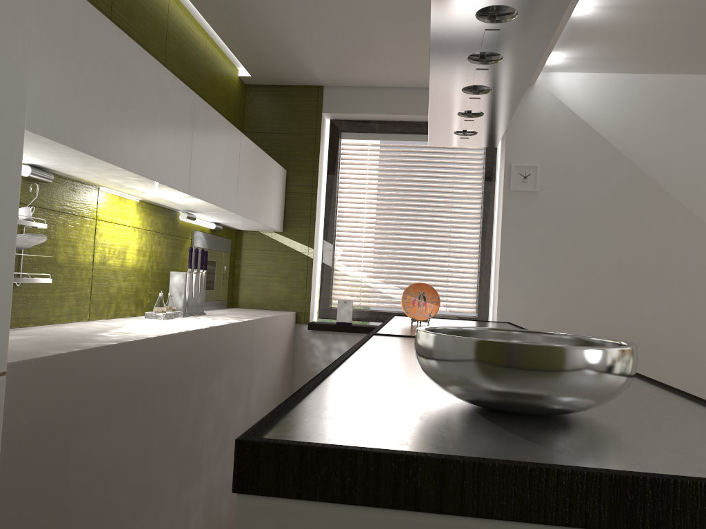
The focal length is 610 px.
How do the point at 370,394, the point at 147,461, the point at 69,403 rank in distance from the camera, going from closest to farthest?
the point at 370,394 < the point at 69,403 < the point at 147,461

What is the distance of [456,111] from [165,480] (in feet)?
5.68

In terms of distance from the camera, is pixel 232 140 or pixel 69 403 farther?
pixel 232 140

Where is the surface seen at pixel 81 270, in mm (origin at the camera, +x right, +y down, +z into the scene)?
(-1062, 23, 2394)

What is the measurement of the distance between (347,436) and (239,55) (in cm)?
351

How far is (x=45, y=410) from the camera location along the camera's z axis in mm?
1447

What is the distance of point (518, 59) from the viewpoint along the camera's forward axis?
5.91 ft

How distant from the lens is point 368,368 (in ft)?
4.01

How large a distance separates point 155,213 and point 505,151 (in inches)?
89.0

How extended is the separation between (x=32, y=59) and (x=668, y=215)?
365 cm

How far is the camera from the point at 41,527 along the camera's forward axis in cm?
145

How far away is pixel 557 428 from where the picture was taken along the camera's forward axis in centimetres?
77

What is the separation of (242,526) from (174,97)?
6.79ft

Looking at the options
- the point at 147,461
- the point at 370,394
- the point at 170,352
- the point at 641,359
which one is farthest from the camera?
the point at 641,359

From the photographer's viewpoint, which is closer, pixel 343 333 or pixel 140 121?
pixel 140 121

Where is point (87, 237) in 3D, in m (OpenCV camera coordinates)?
(-1.05, -0.11, 2.42)

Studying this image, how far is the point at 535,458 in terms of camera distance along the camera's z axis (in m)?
0.62

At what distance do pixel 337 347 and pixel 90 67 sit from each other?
2.74 m

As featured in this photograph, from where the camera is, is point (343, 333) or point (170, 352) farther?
point (343, 333)

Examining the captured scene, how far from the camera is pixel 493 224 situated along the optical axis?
14.0 ft

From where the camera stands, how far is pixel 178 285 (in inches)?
120

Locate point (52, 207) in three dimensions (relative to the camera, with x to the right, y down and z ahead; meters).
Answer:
(-1.08, -0.20, 2.18)

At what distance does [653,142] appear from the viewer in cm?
389
